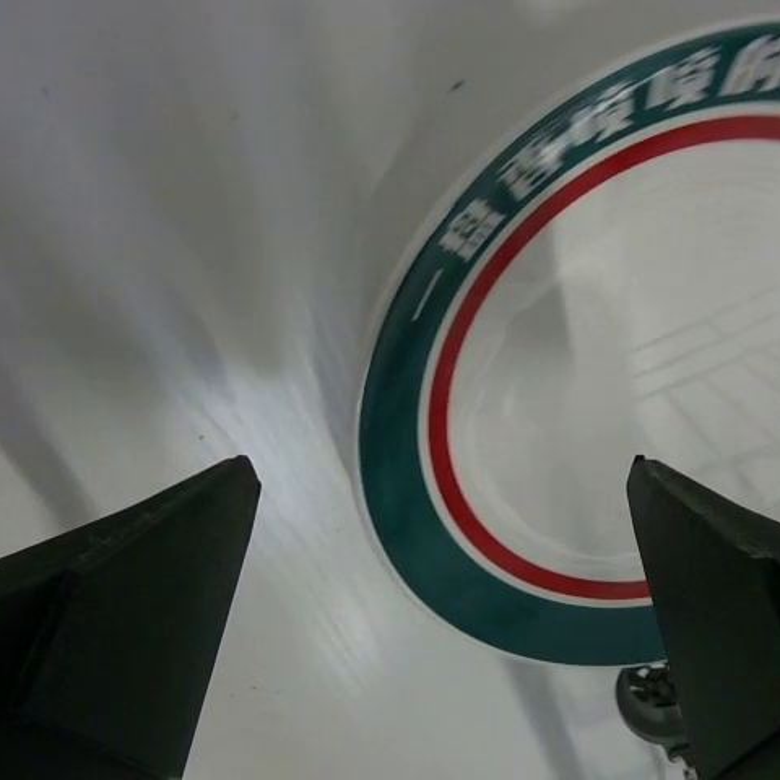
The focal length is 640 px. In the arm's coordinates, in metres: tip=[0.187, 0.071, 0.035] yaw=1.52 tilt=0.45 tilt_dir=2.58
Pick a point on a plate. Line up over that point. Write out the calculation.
Plate: pixel (709, 272)
Where the gripper would land: (422, 423)
Offset right in the image: about 0.080 m
Offset up in the image: about 0.033 m
Image right, in the arm's axes = (cos(yaw), sin(yaw)) = (cos(1.52), sin(1.52)) = (0.051, 0.999)
Image up, in the arm's axes = (-sin(yaw), cos(yaw)) = (-0.999, 0.051)
Move = offset right * image right + offset up * image up = 0.080 * (0.051, 0.999) + 0.033 * (-0.999, 0.051) = (-0.029, 0.082) m
Target = tip + move = (0.187, 0.071) + (-0.029, 0.082) = (0.158, 0.153) m
Length of the move = sqrt((-0.029)^2 + 0.082^2) = 0.087 m
Lined up already (within 0.02 m)? 0.087 >= 0.02, so no
